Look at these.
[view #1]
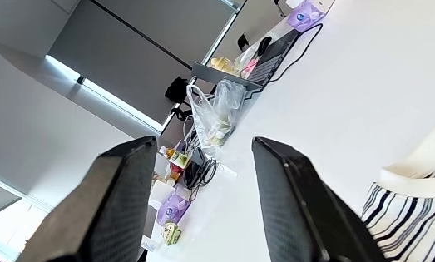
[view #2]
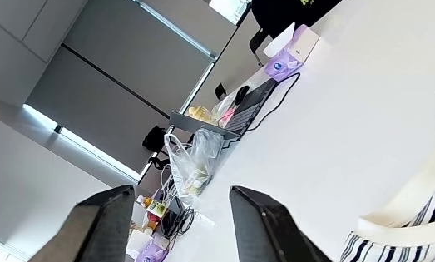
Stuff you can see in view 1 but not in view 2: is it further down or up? down
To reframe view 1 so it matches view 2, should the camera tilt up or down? up
